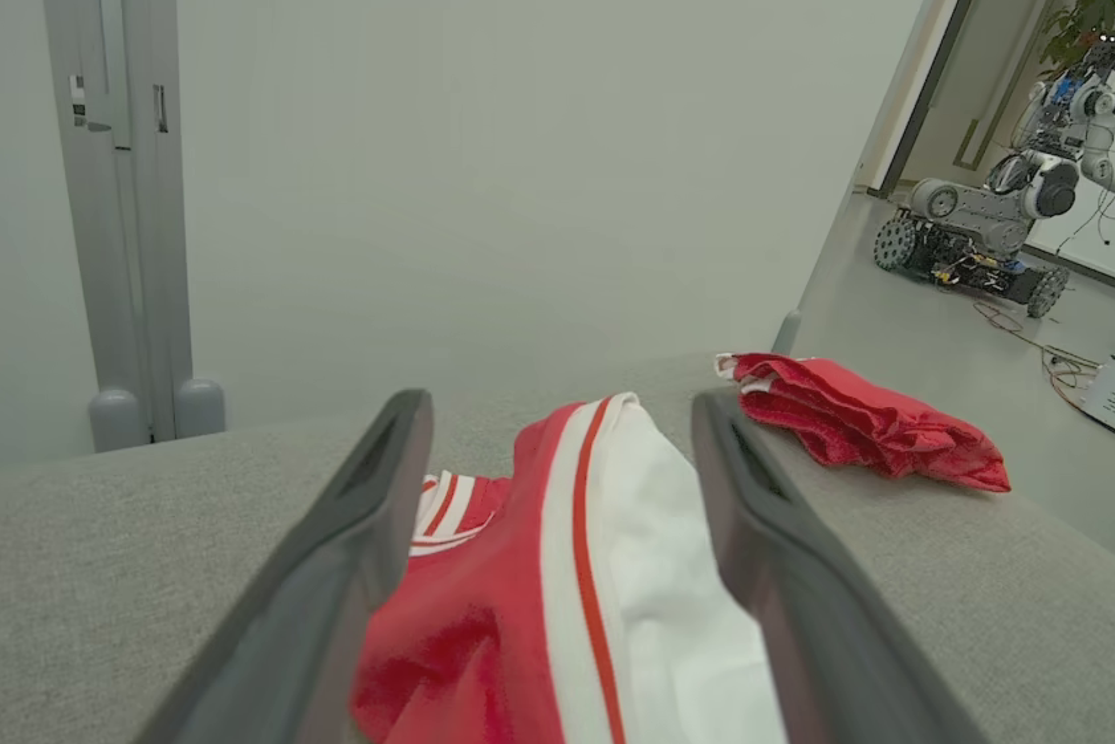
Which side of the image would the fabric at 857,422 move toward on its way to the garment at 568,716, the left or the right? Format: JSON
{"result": "left"}
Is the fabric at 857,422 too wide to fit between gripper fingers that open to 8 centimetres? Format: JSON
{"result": false}
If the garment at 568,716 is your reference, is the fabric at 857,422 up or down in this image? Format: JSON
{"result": "up"}
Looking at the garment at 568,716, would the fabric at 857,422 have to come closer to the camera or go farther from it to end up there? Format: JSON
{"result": "closer"}
